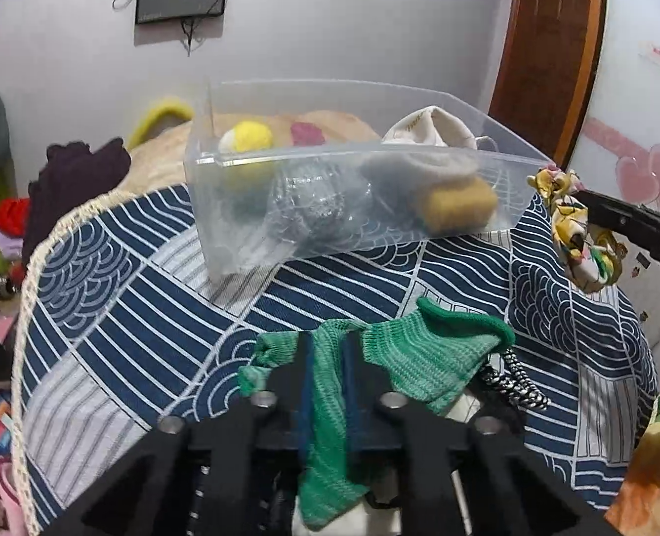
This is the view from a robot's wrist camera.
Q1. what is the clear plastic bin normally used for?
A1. storing things

Q2. Please compute the straight-line distance between the spot at (572, 227) and the tan sponge at (459, 205). Measure in cm. Number only.
A2. 8.2

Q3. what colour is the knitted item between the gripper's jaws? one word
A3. green

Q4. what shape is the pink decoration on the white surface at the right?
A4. a heart

